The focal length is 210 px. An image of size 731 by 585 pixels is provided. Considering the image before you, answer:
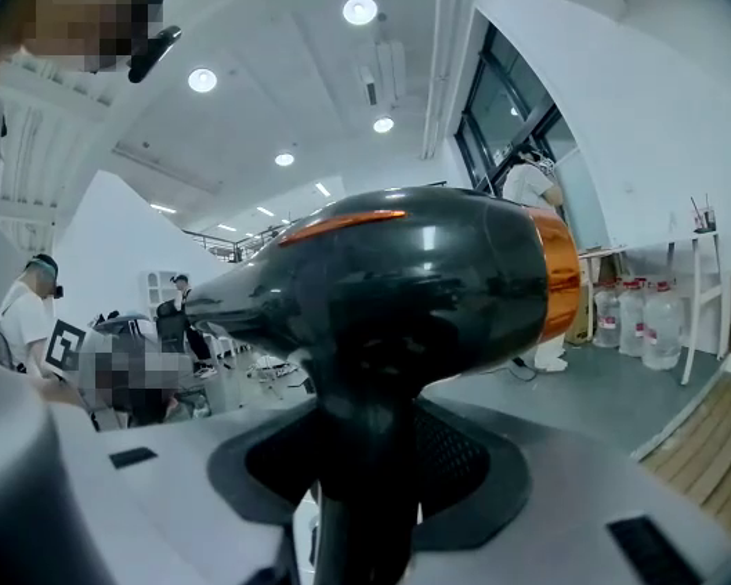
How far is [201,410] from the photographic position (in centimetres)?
142.9

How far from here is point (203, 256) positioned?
411.8 cm

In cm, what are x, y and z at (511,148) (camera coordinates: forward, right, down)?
(260.0, 247.2, -243.3)

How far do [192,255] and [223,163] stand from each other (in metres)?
3.43

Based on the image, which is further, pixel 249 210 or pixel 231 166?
pixel 249 210

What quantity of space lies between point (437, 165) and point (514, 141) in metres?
3.84

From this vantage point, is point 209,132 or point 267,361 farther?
point 209,132

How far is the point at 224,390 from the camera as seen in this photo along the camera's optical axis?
6.704 ft

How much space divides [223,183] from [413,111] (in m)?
6.50

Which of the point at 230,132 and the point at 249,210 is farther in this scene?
the point at 249,210

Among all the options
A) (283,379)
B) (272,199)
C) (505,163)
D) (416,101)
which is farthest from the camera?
(272,199)

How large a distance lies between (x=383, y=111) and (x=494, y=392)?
6.48 m

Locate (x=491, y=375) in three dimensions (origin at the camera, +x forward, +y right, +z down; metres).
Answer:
(1.364, 0.957, 0.636)

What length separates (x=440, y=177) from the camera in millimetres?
5903

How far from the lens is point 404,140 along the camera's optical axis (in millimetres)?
5567

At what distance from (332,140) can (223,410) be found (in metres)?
6.94

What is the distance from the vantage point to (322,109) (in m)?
4.28

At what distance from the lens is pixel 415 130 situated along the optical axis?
5.21 m

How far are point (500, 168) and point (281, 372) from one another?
503.2cm

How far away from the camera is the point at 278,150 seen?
5304 millimetres

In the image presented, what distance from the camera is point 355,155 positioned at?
6.10 m

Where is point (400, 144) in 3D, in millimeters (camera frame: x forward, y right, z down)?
(5736, 1101, -4767)

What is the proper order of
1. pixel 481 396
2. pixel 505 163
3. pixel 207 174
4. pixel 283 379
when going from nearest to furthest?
pixel 481 396
pixel 283 379
pixel 505 163
pixel 207 174
